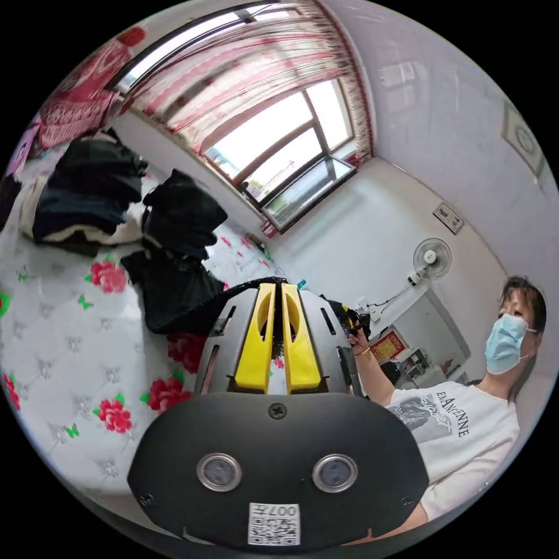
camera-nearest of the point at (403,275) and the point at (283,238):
the point at (403,275)
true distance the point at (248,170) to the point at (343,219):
5 ft
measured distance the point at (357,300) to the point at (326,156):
7 ft
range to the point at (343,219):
7 ft
